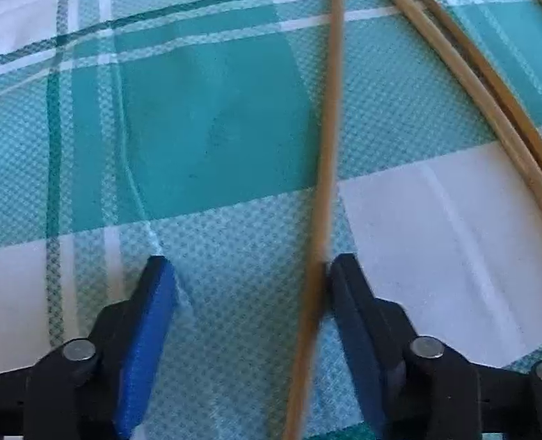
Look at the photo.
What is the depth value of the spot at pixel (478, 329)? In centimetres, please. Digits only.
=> 12.1
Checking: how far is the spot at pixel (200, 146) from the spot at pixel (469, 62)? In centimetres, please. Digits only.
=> 11.4
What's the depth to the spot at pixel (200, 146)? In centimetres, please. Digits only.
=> 14.4
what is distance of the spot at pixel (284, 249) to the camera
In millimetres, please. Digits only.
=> 131
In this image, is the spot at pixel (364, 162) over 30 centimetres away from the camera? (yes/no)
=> no
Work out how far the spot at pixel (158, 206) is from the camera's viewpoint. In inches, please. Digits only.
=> 5.3
